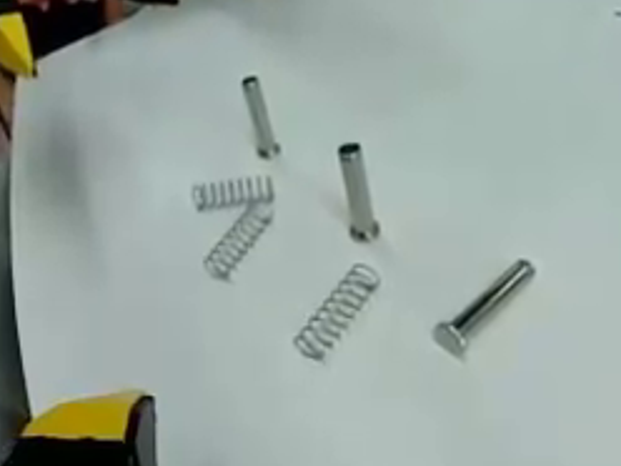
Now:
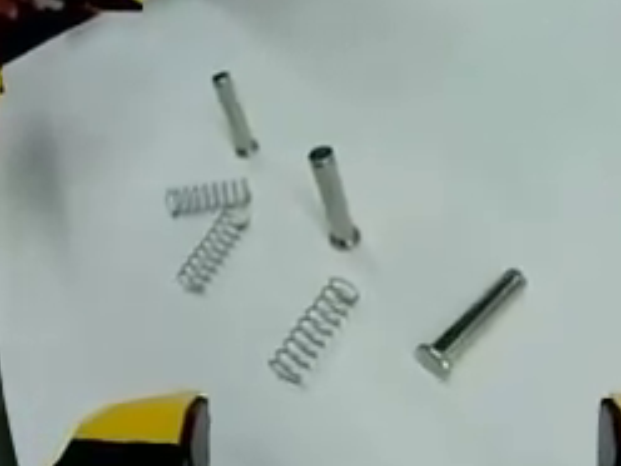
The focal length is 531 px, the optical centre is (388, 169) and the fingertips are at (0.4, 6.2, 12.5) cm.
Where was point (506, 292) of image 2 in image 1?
[517, 279]
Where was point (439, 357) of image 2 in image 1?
[457, 334]
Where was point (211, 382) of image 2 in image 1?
[236, 359]
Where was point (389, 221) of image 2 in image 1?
[406, 221]
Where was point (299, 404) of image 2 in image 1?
[322, 379]
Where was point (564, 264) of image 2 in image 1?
[570, 257]
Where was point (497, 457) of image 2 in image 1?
[511, 427]
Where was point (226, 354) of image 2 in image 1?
[250, 334]
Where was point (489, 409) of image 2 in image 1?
[503, 387]
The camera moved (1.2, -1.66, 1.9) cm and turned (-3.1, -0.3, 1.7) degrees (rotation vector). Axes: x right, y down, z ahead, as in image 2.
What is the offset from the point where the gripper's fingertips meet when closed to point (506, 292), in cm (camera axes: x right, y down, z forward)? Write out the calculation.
In image 1: (517, 279)
Lens distortion: small
Without the rotation = (517, 279) rotated by (3.1, 0.3, -1.7) degrees = (521, 246)
Shift in y = 246 - 292 = -46 px
Pixels from centre = 246 - 169 = 77 px
Depth = (focal length * move down - pixels from centre * move ahead) / shift = (531 * (-1.66) - 77 * 1.9) / (-46) = (-881.46 - 146.3) / (-46) = -1027.76 / (-46) = 22.3 cm
Right of the camera: about 5.2 cm
Down from the camera: about 5.4 cm
Offset = (right, down, depth) - fingertips = (5.2, 5.4, 22.3) - (0.4, 6.2, 12.5) = (4.8, -0.8, 9.8) cm
If I closed now, would that point be between the fingertips? no
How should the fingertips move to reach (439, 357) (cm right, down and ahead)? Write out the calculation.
In image 1: (457, 334)
Lens distortion: small
Without the rotation = (457, 334) rotated by (3.1, 0.3, -1.7) degrees = (463, 301)
Shift in y = 301 - 357 = -56 px
Pixels from centre = 301 - 169 = 132 px
Depth = (focal length * move down - pixels from centre * move ahead) / shift = (531 * (-1.66) - 132 * 1.9) / (-56) = (-881.46 - 250.8) / (-56) = -1132.26 / (-56) = 20.2 cm
Right of the camera: about 2.1 cm
Down from the camera: about 7.5 cm
Offset = (right, down, depth) - fingertips = (2.1, 7.5, 20.2) - (0.4, 6.2, 12.5) = (1.7, 1.3, 7.7) cm
If I closed now, would that point be between the fingertips? no
